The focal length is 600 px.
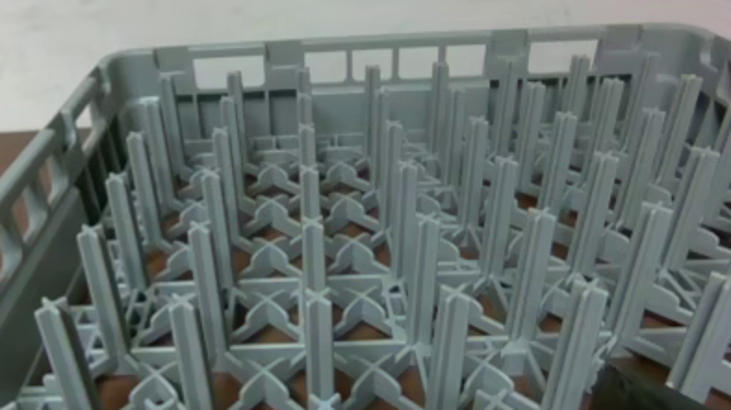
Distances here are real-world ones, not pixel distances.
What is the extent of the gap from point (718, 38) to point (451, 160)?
210 mm

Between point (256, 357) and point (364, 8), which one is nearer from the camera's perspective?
point (256, 357)

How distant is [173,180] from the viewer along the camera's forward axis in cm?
44.9

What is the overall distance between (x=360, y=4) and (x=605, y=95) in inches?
9.26

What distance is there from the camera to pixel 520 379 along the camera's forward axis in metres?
0.317

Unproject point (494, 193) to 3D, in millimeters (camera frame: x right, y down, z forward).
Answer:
(72, -6, 356)

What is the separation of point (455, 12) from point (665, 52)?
17.8 centimetres

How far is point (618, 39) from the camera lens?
19.63 inches

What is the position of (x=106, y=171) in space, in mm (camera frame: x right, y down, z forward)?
(-190, -25, 421)

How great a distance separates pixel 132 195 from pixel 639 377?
0.356 m

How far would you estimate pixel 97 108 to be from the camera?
42.6 cm

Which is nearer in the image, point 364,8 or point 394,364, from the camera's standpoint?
point 394,364

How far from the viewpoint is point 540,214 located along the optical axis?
291 millimetres

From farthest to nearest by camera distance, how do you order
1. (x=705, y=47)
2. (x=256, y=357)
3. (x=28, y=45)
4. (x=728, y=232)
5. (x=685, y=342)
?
(x=28, y=45), (x=705, y=47), (x=728, y=232), (x=256, y=357), (x=685, y=342)

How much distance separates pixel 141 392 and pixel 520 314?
0.631 feet

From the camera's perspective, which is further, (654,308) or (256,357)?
(654,308)

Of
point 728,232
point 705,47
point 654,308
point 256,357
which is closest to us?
point 256,357

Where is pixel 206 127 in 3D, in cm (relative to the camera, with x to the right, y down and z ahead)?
(-13.3, -6.5, 48.8)

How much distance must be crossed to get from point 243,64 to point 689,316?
37.3 centimetres

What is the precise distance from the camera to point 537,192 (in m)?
0.475

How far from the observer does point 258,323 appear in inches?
13.48

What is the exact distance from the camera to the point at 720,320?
0.850 feet

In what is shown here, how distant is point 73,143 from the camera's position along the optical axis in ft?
1.238
